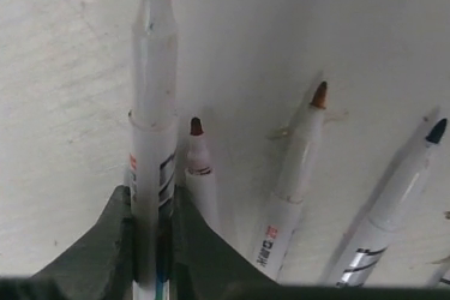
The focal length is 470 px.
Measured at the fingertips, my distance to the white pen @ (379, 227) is 3 inches.
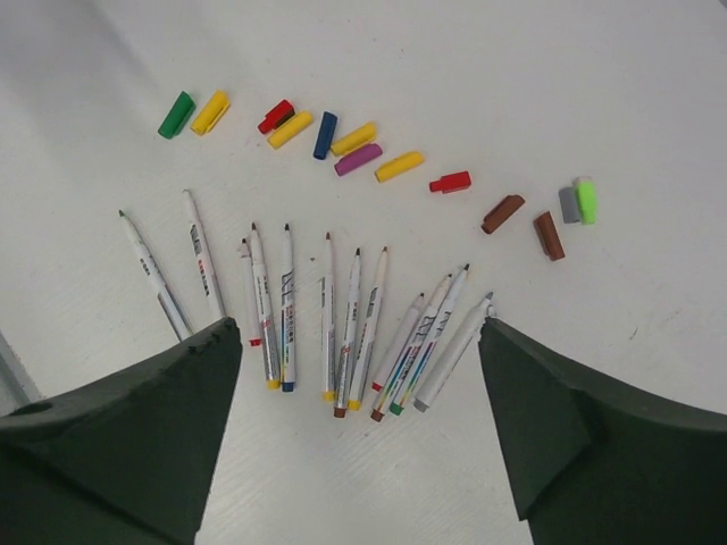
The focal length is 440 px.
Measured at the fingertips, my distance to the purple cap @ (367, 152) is 10 inches.
